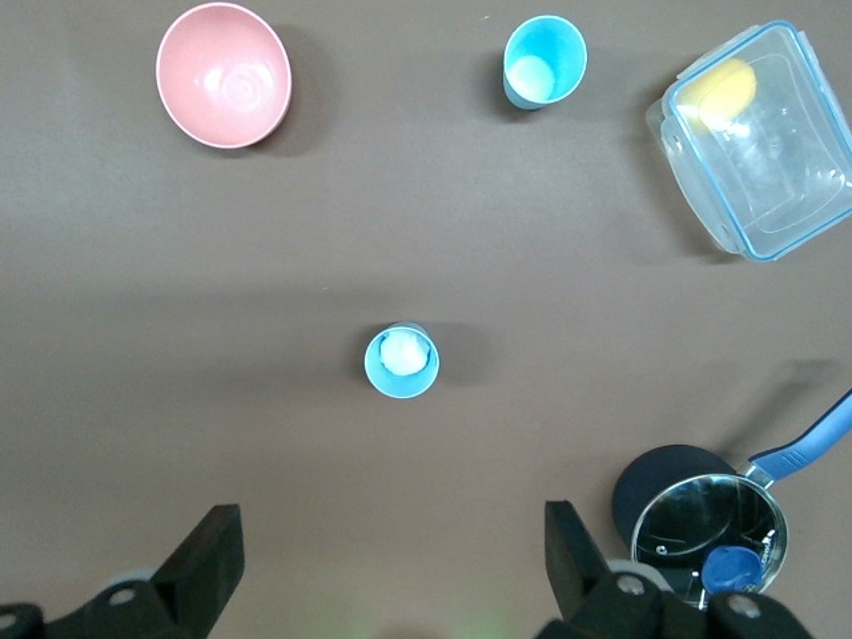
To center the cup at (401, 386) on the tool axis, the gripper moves 16 mm to the left and 59 mm down.
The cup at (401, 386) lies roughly 407 mm from the fingertips.
